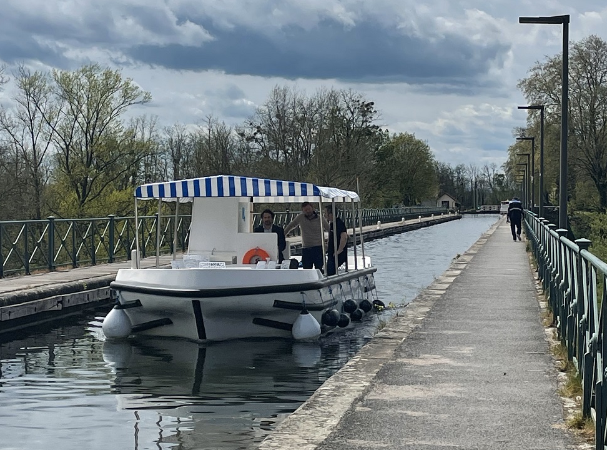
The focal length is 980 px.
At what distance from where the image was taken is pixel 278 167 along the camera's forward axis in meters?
64.9

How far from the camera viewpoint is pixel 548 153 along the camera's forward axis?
67.5 meters

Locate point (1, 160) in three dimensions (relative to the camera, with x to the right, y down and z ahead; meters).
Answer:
(-12.79, -2.74, 41.17)

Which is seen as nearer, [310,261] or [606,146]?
[310,261]

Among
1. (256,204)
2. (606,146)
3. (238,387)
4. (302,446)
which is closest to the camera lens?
(302,446)

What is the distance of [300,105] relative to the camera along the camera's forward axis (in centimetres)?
7105

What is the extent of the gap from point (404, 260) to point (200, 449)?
93.5 ft

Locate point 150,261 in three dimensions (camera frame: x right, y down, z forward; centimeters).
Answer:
(-388, 93, 2486)

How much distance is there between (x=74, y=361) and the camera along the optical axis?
1264cm

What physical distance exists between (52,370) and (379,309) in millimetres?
8585

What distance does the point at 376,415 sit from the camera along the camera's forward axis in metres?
6.95

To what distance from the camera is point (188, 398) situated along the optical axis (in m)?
10.1

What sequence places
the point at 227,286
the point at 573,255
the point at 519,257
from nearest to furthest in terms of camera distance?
the point at 573,255
the point at 227,286
the point at 519,257

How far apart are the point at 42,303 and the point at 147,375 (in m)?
5.34

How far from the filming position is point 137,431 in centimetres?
840

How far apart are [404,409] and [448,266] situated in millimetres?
25306

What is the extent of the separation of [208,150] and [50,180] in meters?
12.4

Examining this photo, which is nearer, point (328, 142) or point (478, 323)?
point (478, 323)

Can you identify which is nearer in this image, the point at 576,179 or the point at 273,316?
the point at 273,316

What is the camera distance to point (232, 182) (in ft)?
46.7

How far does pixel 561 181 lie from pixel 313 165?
44.4 meters

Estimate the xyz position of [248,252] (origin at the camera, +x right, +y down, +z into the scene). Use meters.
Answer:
(-0.87, 0.44, 15.49)

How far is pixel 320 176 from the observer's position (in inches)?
2556
